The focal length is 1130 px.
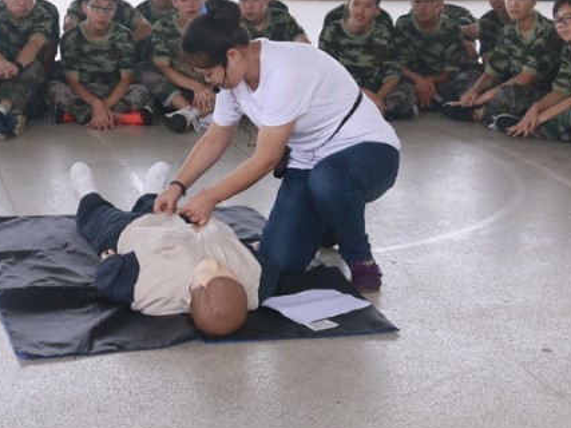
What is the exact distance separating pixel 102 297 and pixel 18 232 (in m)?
0.84

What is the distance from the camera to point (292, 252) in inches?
160

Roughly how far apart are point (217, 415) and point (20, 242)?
5.17 feet

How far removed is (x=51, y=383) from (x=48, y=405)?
0.15m

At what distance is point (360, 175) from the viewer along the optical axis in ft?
12.9

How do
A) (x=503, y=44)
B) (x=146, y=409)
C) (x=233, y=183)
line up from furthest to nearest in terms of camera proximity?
(x=503, y=44) > (x=233, y=183) > (x=146, y=409)

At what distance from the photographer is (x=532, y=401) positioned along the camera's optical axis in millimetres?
3183

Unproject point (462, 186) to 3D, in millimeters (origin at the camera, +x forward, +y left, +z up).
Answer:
(5429, -834, 131)

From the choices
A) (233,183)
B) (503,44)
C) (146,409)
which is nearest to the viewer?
(146,409)

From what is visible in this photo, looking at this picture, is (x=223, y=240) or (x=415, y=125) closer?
(x=223, y=240)

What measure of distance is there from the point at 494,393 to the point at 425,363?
258mm

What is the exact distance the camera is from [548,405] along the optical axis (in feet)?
10.4

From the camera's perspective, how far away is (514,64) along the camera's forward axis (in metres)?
6.74

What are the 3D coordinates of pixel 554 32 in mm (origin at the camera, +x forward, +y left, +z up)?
(6563, -1540, 1041)

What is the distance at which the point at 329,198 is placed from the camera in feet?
12.7

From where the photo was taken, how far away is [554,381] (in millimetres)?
3314

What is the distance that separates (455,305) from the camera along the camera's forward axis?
389 cm

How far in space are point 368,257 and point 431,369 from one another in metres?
0.71

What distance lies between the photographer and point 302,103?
371 centimetres

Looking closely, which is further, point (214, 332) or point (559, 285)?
point (559, 285)

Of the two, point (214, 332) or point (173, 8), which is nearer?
point (214, 332)

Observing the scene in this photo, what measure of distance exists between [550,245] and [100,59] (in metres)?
3.05

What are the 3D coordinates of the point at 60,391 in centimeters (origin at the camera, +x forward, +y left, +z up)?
(314, 62, -49)
